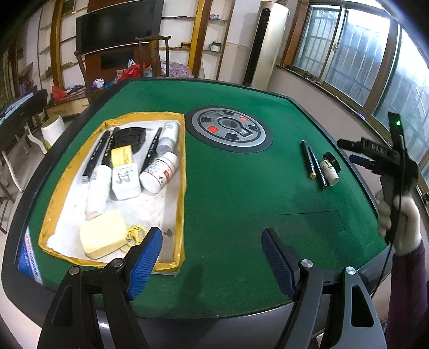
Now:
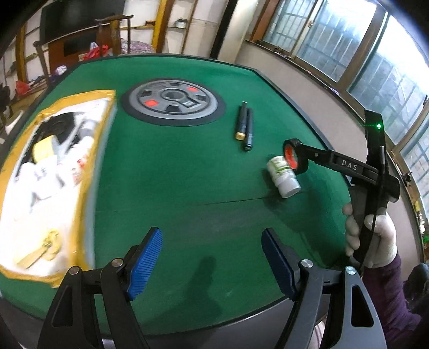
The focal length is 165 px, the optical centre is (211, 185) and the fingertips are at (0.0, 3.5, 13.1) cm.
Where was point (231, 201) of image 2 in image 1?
[288, 214]
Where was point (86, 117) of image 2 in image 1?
[160, 134]
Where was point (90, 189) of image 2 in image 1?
[183, 197]
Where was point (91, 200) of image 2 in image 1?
[183, 205]
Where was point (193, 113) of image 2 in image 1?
[248, 141]
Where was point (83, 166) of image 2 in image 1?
[168, 177]
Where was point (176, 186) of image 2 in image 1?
[245, 201]
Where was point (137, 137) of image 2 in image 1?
[207, 159]
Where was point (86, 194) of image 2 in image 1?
[183, 200]
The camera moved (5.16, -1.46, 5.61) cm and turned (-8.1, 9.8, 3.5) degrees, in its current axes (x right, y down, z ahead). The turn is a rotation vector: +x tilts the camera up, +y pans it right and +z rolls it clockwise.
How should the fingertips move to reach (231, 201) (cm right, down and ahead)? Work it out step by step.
Match in image 1: (288, 214)
Lens distortion: too large to triangulate
Depth ~ 20.5 cm
Right of the camera = (x - centre x) * depth / focal length = (231 - 211) * 20.5 / 165 = 2.5 cm
Down from the camera = (y - centre y) * depth / focal length = (201 - 185) * 20.5 / 165 = 2.0 cm
From the fingertips = (right, down, depth) - fingertips = (2.5, 2.0, 20.5) - (0.0, 3.5, 13.1) = (2.5, -1.5, 7.4) cm
Between the fingers? no
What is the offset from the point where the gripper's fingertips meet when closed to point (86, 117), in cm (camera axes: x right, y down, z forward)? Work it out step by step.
Match in image 1: (160, 134)
Lens distortion: too large to triangulate
Depth ~ 18.2 cm
Right of the camera ~ -19.1 cm
Down from the camera ~ -10.3 cm
From the fingertips = (right, down, depth) - fingertips = (-19.1, -10.3, 18.2) - (0.0, 3.5, 13.1) = (-19.1, -13.8, 5.1) cm
Between the fingers? no
